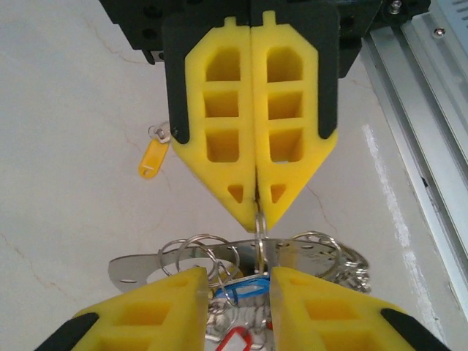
Input: Report the depth value at the yellow tag near [153, 157]. I need it in millimeters. Answer in a sentence.
Output: Seen from the camera, the yellow tag near [153, 157] lies at a depth of 306mm.
Input: Looking at this picture, how long is the yellow tag near [153, 157]? I need it in millimeters. Answer in a sentence.
Output: The true length of the yellow tag near [153, 157], not its pixel size, is 41mm.
